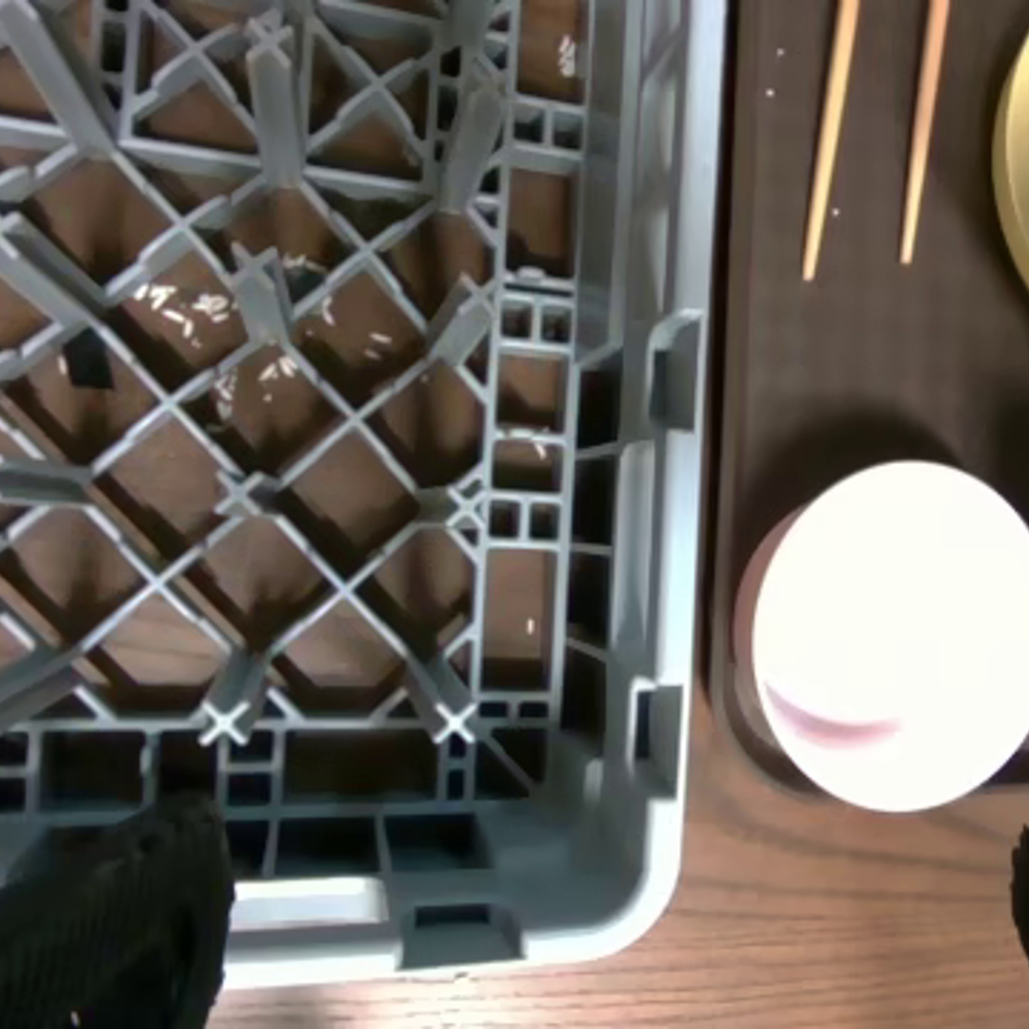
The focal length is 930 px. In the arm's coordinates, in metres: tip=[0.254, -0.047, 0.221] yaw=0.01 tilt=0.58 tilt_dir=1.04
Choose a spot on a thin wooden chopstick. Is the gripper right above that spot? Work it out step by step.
Thin wooden chopstick: pixel (827, 161)
Spot straight below the gripper: (409, 642)
Gap right in the image: about 0.156 m
Gap up in the image: about 0.181 m
Image right, in the arm's axes = (cos(yaw), sin(yaw)) = (cos(0.01), sin(0.01)) = (1.000, 0.010)
Image up, in the arm's axes = (-sin(yaw), cos(yaw)) = (-0.010, 1.000)
Move = gap right * image right + gap up * image up = 0.156 * (1.000, 0.010) + 0.181 * (-0.010, 1.000) = (0.154, 0.183) m
Goal = tip + move = (0.254, -0.047) + (0.154, 0.183) = (0.408, 0.136) m
Distance to move = sqrt(0.154^2 + 0.183^2) = 0.239 m
Lined up (within 0.02 m)? 0.239 >= 0.02, so no
